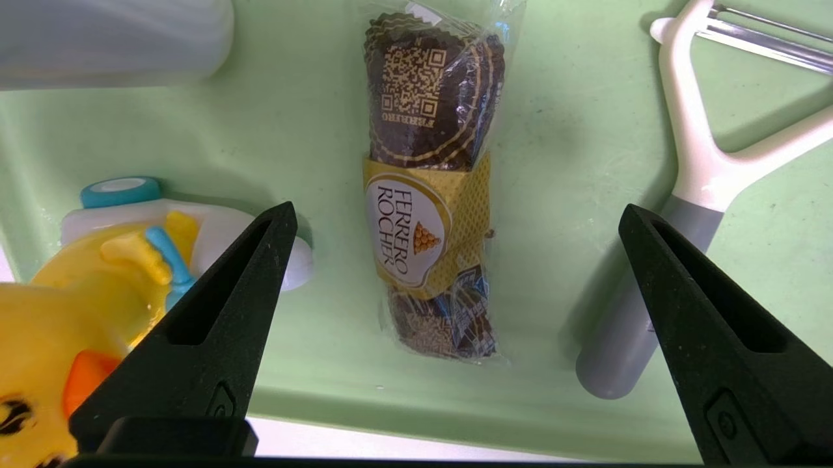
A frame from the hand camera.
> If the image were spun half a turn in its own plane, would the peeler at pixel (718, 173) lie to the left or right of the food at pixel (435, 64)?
left
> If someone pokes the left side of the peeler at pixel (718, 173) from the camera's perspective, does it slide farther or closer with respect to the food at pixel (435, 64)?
farther
